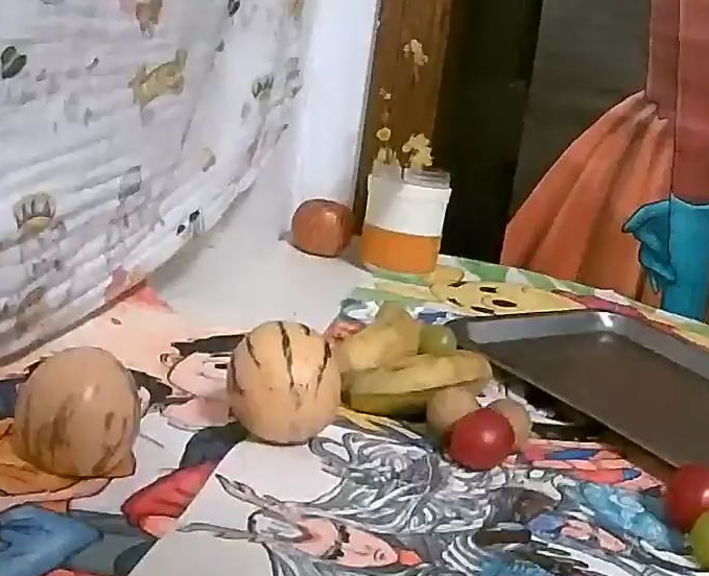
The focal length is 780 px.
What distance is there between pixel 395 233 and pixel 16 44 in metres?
0.481

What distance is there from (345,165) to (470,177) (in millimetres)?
250

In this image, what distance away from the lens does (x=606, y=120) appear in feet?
3.179

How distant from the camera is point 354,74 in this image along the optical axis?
2.683 ft

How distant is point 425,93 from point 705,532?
1.994ft

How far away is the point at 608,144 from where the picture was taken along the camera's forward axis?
0.974 metres

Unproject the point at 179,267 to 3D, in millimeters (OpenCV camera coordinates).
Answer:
(-133, -18, 584)

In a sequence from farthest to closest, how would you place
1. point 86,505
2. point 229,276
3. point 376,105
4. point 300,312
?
point 376,105
point 229,276
point 300,312
point 86,505

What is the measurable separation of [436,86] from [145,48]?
45.8 centimetres

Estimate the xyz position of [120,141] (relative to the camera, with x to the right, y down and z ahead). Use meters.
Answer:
(-0.123, -0.082, 0.399)

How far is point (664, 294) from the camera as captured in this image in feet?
3.257

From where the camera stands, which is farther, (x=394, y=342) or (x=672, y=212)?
(x=672, y=212)

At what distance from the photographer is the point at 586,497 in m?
0.326

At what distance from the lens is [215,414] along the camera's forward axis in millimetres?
359

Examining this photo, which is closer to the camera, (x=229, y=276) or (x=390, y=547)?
(x=390, y=547)

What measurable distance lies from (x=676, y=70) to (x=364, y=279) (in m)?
0.547

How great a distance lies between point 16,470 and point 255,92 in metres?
0.379

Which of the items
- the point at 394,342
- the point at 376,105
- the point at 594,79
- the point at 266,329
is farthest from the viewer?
the point at 594,79

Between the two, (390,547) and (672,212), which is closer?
(390,547)

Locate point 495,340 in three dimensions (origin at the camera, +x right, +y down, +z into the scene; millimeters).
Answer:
(102, 37, 557)

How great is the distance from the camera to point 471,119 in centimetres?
101.0

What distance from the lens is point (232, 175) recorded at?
566 mm

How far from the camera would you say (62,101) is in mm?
337
